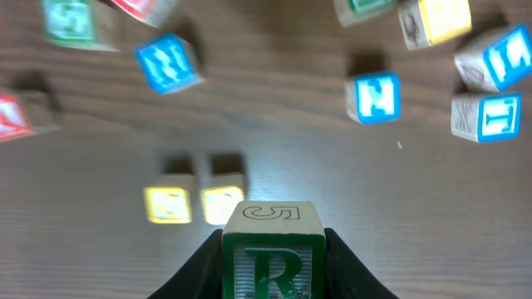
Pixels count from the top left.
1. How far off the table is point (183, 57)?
3.0 cm
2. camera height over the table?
22.2 cm
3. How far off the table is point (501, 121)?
3.0 cm
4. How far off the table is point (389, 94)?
3.0 cm
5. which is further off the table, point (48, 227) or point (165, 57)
point (165, 57)
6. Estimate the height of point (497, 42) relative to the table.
3.0 cm
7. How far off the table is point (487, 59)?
3.0 cm
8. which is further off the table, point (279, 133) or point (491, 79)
point (491, 79)
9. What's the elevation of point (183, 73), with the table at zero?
3.0 cm
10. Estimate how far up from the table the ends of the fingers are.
13.8 cm
